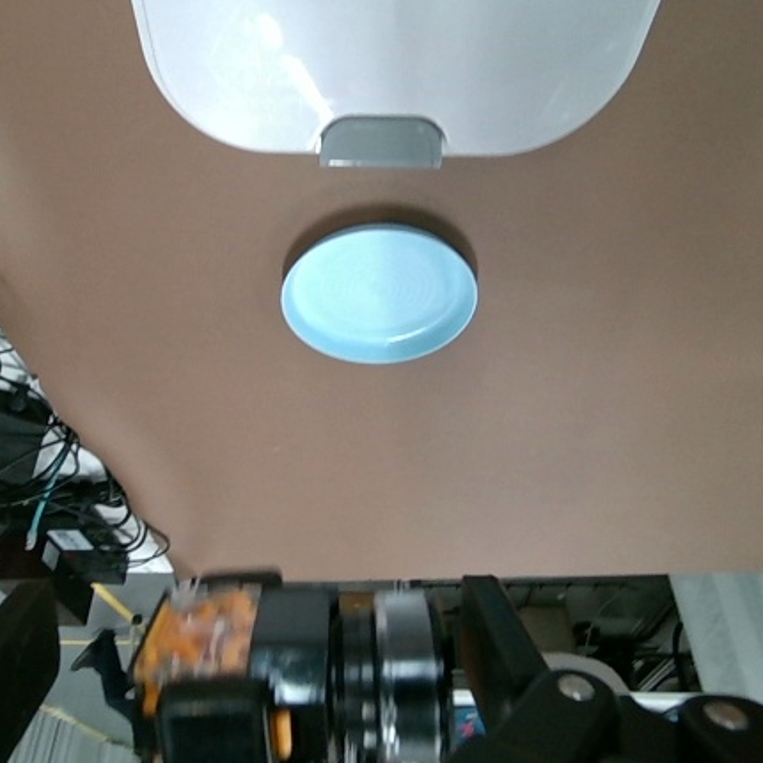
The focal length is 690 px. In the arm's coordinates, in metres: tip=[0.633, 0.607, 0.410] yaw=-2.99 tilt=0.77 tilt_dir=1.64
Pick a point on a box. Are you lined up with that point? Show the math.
Box: pixel (268, 55)
Where the gripper would land, going straight down: (314, 49)
Gap right in the picture ≈ -0.022 m
Gap up in the picture ≈ -0.004 m
Picture right, in the arm's axes = (cos(yaw), sin(yaw)) = (cos(-2.99), sin(-2.99)) = (-0.989, -0.151)
Picture up, in the arm's axes = (-sin(yaw), cos(yaw)) = (0.151, -0.989)
Move = gap right × picture right + gap up × picture up = -0.022 × (-0.989, -0.151) + (-0.004) × (0.151, -0.989) = (0.021, 0.007) m
Goal = tip + move = (0.633, 0.607) + (0.021, 0.007) = (0.654, 0.614) m
Length of the move = √(0.021² + 0.007²) = 0.022 m
Lined up (within 0.02 m)? 0.022 ≥ 0.02, so no
